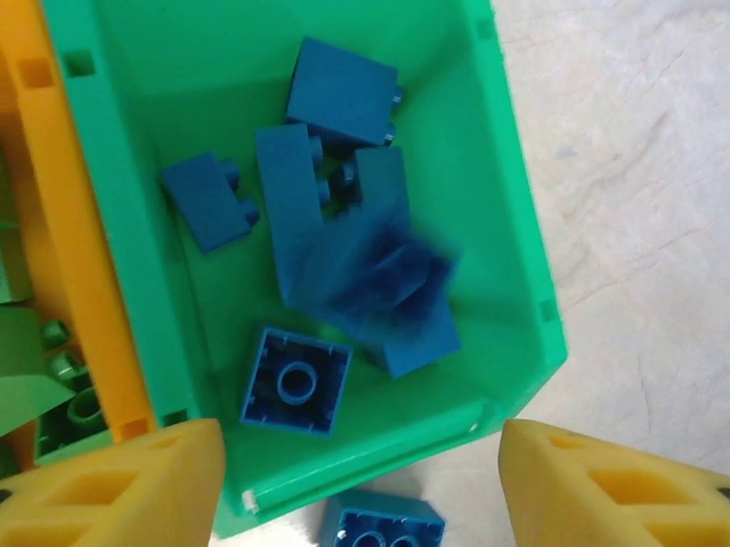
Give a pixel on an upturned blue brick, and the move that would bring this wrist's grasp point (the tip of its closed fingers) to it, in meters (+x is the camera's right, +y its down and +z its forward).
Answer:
[297,383], offset (-0.022, 0.002, 0.063)

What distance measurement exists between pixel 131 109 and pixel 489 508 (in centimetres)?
23.2

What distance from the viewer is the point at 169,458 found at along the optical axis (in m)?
0.071

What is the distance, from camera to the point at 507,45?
0.226 meters

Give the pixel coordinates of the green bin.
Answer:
(137, 228)

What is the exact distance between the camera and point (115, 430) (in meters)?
0.106

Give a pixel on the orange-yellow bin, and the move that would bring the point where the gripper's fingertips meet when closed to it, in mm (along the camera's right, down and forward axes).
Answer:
[57, 228], offset (-71, -46, 11)

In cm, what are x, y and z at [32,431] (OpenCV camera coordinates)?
(-11.9, 5.7, 16.1)

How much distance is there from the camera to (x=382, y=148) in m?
0.171

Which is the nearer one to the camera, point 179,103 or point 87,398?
point 87,398

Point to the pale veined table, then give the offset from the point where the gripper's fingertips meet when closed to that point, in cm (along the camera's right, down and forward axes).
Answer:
[639,171], offset (15.6, -9.3, 15.6)

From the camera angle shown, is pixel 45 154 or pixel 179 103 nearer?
pixel 45 154

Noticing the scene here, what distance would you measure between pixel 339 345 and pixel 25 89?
4.34 inches

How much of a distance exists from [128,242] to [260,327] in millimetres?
65

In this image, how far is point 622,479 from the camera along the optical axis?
70 millimetres

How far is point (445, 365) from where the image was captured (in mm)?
191

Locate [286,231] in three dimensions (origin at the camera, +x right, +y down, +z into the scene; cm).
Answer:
(-2.5, -1.5, 15.9)

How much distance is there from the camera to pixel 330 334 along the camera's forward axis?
195 millimetres

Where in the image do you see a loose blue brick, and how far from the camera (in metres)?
[382, 528], 0.187 metres

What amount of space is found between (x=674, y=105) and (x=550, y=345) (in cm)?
20.7

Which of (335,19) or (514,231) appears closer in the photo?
(514,231)

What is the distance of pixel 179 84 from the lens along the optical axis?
0.174m
